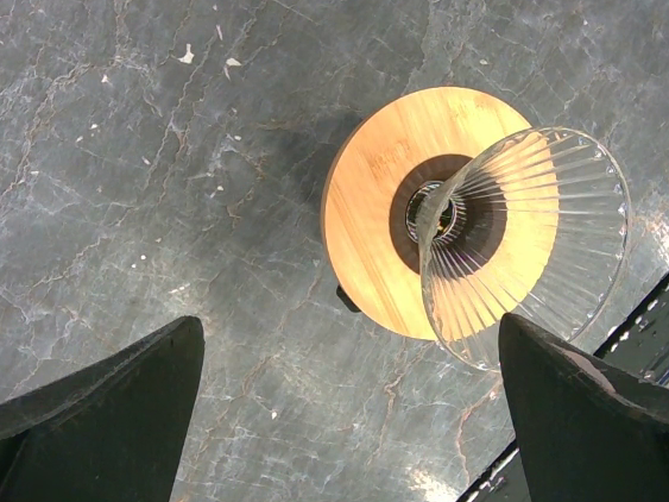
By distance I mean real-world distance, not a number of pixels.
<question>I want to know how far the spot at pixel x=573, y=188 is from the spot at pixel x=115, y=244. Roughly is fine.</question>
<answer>approx 10 inches</answer>
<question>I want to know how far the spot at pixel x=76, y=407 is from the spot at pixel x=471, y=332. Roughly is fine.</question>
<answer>approx 8 inches</answer>
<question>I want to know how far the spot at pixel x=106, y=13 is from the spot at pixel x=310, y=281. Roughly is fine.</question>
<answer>approx 7 inches</answer>
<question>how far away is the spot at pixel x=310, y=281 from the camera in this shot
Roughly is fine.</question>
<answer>I'd estimate 13 inches.</answer>
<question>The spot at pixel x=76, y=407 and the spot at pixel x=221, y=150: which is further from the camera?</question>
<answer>The spot at pixel x=221, y=150 is farther.</answer>
